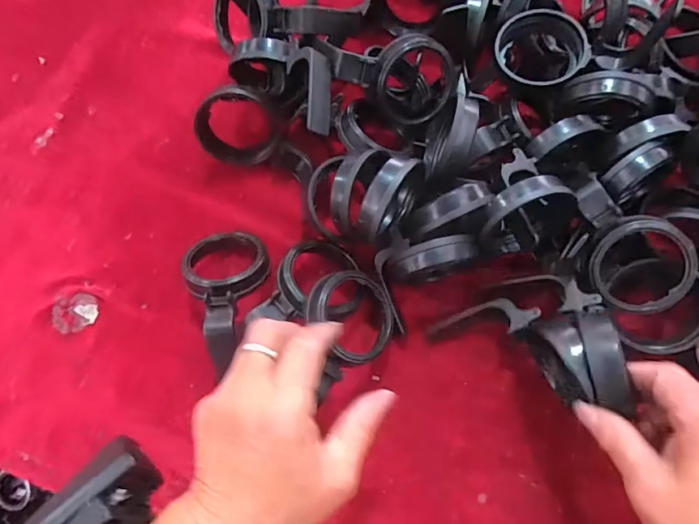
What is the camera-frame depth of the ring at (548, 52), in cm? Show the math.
Edges: (493, 48), (591, 47)
Actual span across the line of sight ≈ 8.1 cm
Apparent span = √((591 - 493)² + (48 - 47)²) = 98 px
Focal length ≈ 450 px
Distance from the camera = focal length · actual span / apparent span = 450 · 8.1 / 98 = 37.2 cm
